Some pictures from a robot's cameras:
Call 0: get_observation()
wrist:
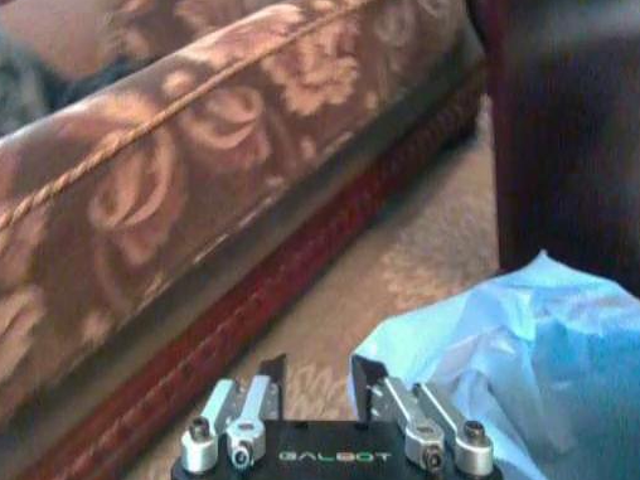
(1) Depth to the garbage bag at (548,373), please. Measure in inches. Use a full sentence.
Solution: From where the picture was taken, the garbage bag at (548,373) is about 13.8 in away.
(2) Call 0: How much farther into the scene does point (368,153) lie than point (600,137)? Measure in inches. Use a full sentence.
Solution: The depth gap between point (600,137) and the farther point (368,153) is 16.6 in.
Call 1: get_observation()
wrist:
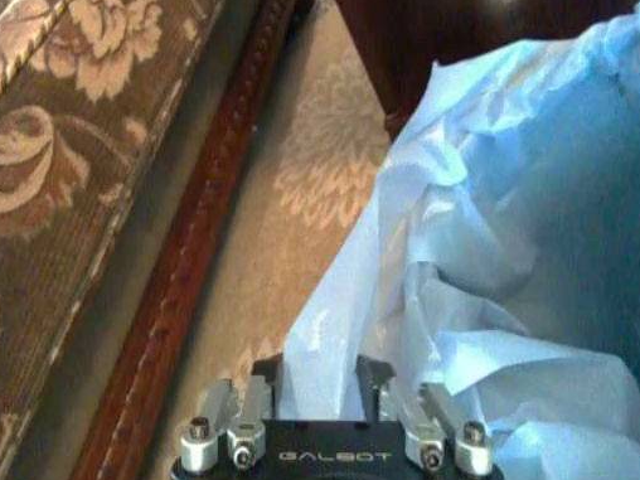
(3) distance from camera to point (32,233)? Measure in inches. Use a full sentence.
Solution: Relative to the camera, point (32,233) sits at a depth of 17.4 in.
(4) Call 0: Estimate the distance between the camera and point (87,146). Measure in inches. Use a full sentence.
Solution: Point (87,146) is at a depth of 20.4 in.
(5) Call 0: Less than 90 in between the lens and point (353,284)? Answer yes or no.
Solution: yes
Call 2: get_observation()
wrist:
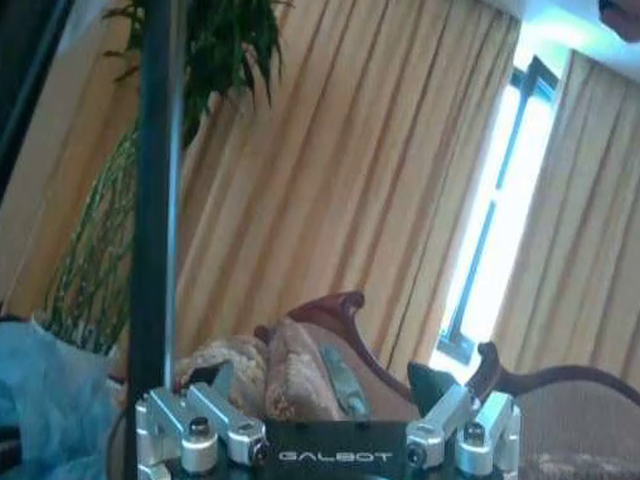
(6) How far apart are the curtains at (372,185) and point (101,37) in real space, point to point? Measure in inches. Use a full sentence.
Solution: The distance of the curtains at (372,185) from point (101,37) is about 64.4 in.
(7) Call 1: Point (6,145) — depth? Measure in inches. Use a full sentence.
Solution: The estimated depth of point (6,145) from the camera is 17.4 in.
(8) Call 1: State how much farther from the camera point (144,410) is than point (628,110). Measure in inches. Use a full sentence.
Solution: The camera's distance to point (144,410) is greater than its distance to point (628,110) by 14.0 in.
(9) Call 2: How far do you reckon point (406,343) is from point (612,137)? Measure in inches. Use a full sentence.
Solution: Between point (406,343) and point (612,137), the distance is 60.5 in.
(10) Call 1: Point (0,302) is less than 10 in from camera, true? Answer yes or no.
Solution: no
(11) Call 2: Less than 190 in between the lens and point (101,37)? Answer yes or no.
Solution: yes
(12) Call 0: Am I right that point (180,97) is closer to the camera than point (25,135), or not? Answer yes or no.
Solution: no
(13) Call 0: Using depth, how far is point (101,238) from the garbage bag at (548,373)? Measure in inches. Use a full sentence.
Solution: The estimated distance from the garbage bag at (548,373) to point (101,238) is 20.0 in.
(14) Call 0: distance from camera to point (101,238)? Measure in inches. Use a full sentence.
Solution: From the lens, point (101,238) is about 20.4 in away.
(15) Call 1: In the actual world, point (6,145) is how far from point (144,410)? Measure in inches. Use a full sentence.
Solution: A string stretched from point (6,145) to point (144,410) would measure 12.8 in.
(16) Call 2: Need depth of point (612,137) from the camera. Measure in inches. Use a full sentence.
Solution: The picture puts point (612,137) at a depth of 96.5 in.
